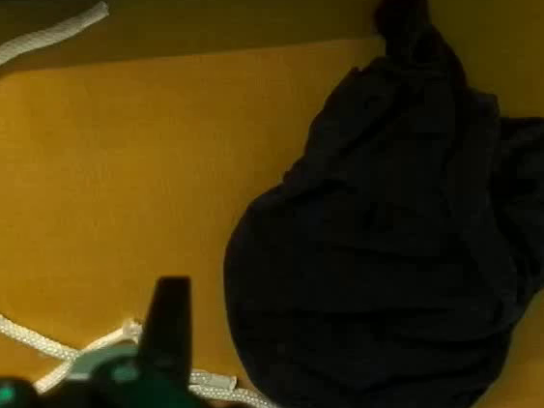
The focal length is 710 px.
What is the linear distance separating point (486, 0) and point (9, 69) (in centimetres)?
42.2

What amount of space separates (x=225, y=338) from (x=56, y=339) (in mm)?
168

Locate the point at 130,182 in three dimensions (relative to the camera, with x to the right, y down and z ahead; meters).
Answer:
(-0.131, -0.020, 0.650)

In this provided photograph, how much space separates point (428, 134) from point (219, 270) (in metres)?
0.24

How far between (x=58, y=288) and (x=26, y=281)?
0.099 ft

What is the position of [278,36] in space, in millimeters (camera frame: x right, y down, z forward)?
(5, -147, 623)

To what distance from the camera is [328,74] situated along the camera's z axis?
641 millimetres

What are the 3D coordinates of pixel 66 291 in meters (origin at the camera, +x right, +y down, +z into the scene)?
(-0.199, 0.085, 0.679)

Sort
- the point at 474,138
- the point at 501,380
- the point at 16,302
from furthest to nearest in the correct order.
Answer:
the point at 501,380 → the point at 16,302 → the point at 474,138

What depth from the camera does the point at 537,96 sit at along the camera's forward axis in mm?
678

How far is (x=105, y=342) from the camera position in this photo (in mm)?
699

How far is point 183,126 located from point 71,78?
4.15 inches

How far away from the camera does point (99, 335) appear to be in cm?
70.0

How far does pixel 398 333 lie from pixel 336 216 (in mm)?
148

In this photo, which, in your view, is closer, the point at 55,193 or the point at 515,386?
the point at 55,193

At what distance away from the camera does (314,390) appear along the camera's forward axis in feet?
2.40

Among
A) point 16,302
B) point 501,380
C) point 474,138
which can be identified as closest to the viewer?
point 474,138

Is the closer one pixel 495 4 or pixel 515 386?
pixel 495 4

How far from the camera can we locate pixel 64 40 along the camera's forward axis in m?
0.60

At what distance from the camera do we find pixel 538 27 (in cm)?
65.4

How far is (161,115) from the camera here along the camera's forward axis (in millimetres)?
633

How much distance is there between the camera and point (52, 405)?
0.11m
